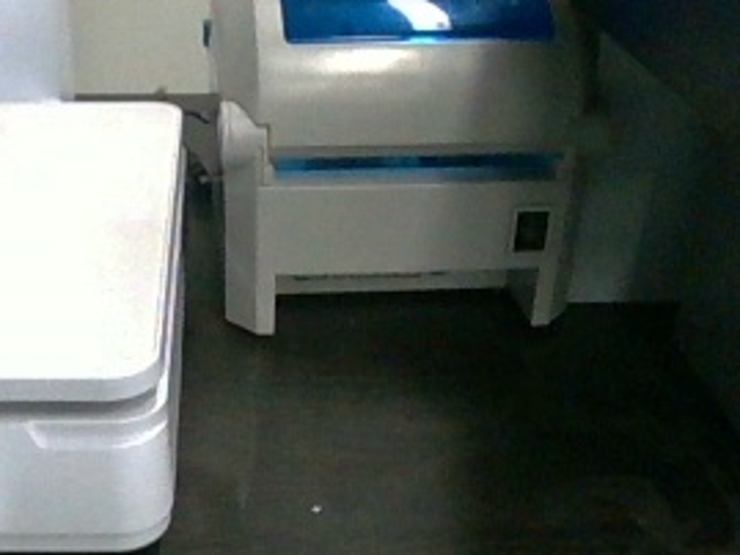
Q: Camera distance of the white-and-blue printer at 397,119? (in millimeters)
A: 517 millimeters
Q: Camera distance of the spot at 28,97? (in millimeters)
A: 680 millimeters
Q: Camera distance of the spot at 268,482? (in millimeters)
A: 457 millimeters
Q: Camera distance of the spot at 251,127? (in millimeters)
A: 510 millimeters
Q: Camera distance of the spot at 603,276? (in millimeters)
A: 592 millimeters
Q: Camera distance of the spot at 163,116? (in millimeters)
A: 589 millimeters
